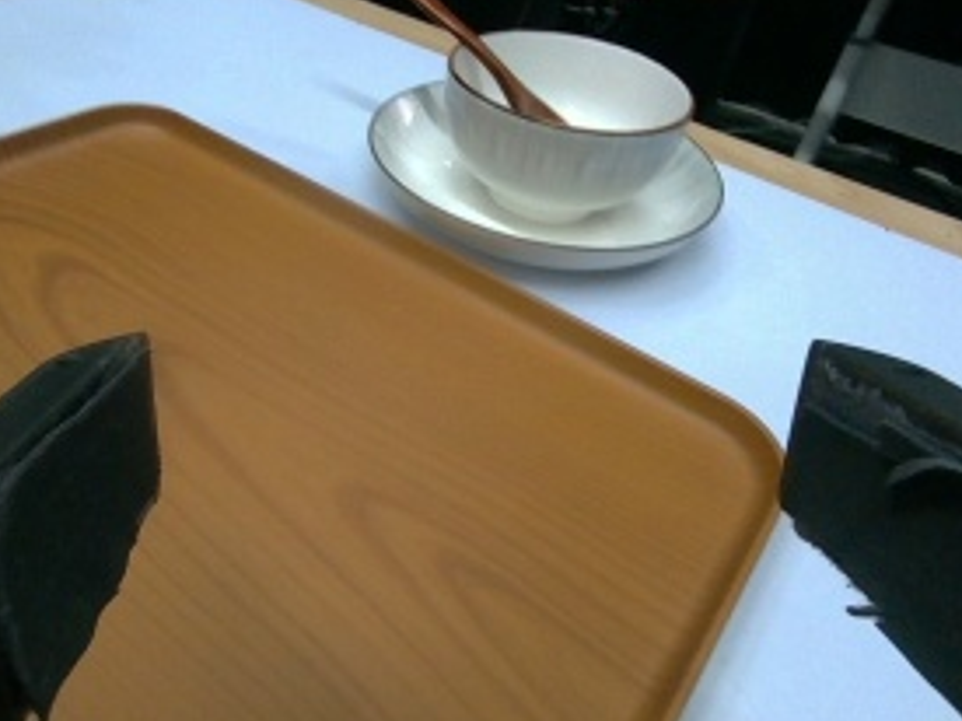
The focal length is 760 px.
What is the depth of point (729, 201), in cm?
43.0
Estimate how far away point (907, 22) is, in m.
1.635
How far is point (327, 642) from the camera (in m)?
0.207
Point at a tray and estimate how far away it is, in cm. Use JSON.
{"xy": [453, 530], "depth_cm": 24.0}
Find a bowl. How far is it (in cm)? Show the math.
Pixel: (557, 173)
Endpoints: (453, 127), (683, 127)
Size in the image = 683 - 453 = 230 px
True size ≈ 10.0 cm
Distance from the camera = focal length · true size / size in the image = 760 · 10.0 / 230 = 33.0 cm
